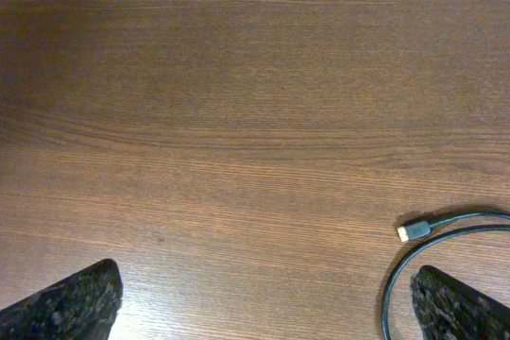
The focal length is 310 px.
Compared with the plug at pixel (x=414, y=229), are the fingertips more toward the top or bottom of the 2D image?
bottom
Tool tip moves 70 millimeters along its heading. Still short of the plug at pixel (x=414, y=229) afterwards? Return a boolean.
true
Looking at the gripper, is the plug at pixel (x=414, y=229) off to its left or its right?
right
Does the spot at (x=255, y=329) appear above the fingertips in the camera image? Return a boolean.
false
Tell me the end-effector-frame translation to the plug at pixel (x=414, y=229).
124 millimeters to the right / 94 millimeters down / 149 millimeters forward
